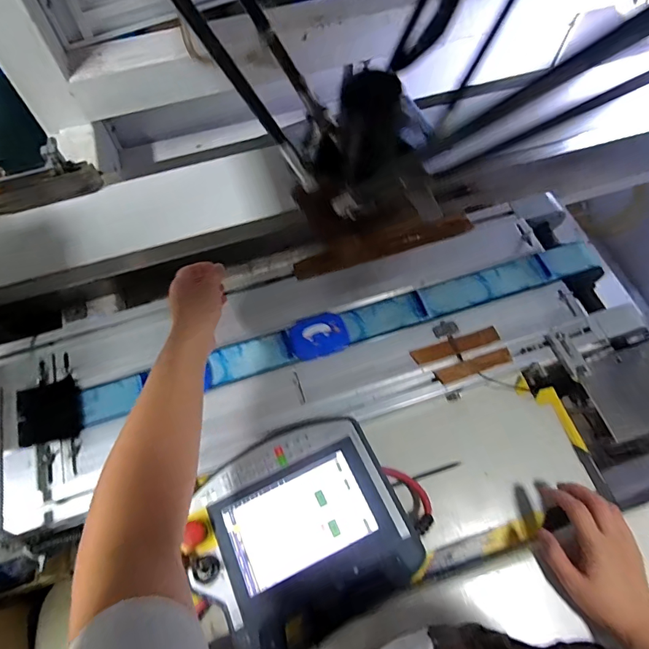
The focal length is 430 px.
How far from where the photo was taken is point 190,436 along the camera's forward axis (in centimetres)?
39.4

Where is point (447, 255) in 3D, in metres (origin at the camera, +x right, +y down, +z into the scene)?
(0.189, -0.106, 0.674)

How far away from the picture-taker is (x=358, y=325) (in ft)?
2.031

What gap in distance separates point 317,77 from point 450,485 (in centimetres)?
87.1

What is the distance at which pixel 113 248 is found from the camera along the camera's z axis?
769mm

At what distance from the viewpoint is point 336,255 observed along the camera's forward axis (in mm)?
613

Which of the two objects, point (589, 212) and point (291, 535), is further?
point (589, 212)

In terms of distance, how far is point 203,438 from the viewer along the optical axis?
1.874 ft

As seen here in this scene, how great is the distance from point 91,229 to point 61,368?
0.294 meters

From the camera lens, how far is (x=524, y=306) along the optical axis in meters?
0.636

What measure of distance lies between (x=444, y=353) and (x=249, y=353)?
26.8cm

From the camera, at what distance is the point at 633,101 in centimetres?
109.2

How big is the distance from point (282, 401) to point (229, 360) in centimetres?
9.2

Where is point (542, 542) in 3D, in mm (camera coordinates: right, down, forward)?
(241, 242, 482)

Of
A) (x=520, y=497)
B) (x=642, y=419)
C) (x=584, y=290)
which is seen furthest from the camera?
(x=642, y=419)

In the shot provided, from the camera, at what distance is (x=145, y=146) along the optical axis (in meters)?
1.081

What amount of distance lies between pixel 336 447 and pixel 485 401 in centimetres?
22.6

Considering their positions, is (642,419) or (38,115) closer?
(38,115)

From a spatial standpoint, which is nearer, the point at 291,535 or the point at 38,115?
the point at 291,535

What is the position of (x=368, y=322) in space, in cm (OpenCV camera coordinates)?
(6.3, -0.2, 62.0)

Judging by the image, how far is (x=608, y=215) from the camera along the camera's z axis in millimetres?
1405

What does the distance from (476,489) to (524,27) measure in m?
0.795

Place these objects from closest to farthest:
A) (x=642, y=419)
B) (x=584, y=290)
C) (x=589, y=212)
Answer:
1. (x=584, y=290)
2. (x=642, y=419)
3. (x=589, y=212)
